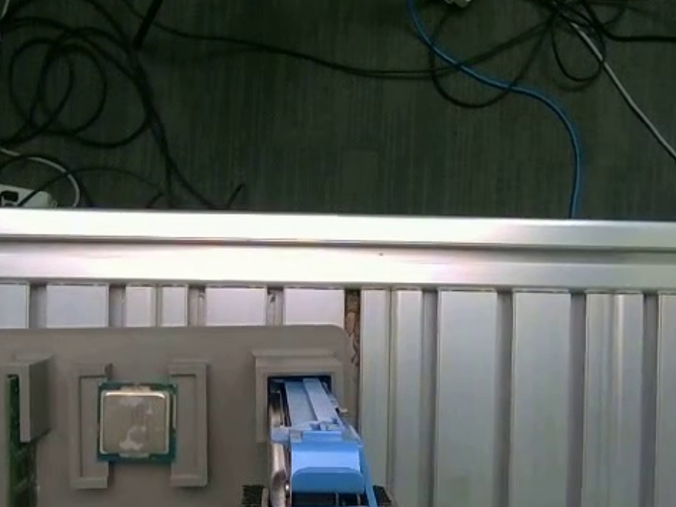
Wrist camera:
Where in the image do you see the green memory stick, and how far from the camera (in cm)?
[13, 483], 23.5 cm
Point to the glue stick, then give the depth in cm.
glue stick not found
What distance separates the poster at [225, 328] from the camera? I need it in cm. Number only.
poster not found
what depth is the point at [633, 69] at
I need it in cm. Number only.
124.7
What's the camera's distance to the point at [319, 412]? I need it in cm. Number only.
18.1
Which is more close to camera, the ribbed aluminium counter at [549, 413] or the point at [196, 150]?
ribbed aluminium counter at [549, 413]
